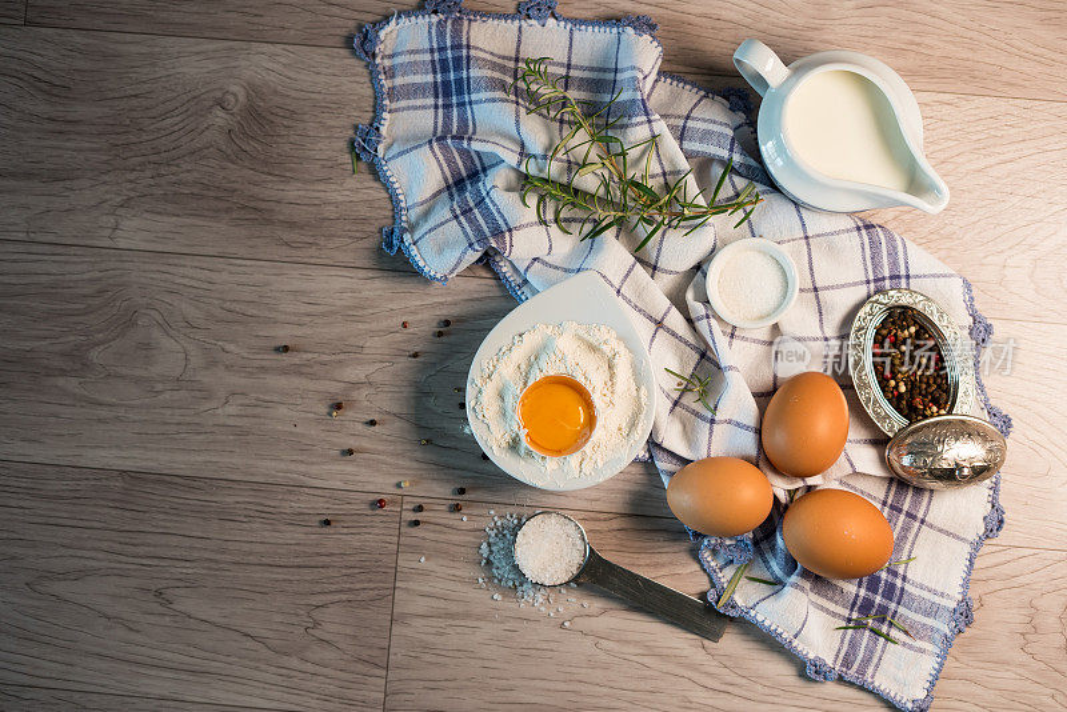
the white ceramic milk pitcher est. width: 8.1 cm
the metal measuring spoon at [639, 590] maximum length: 11.9 cm
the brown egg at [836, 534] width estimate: 4.3 cm
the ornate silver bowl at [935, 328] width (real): 6.8 cm
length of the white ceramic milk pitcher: 13.1 cm
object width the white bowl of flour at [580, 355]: 9.4 cm
